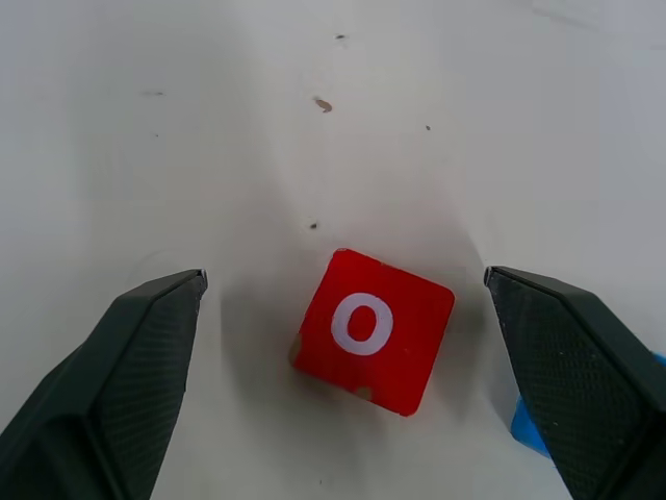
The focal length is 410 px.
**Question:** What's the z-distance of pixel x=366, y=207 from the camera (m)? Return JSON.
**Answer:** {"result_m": 0.12}

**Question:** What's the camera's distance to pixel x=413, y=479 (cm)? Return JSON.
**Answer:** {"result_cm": 10}

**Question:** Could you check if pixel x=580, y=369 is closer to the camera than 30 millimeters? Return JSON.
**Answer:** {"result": false}

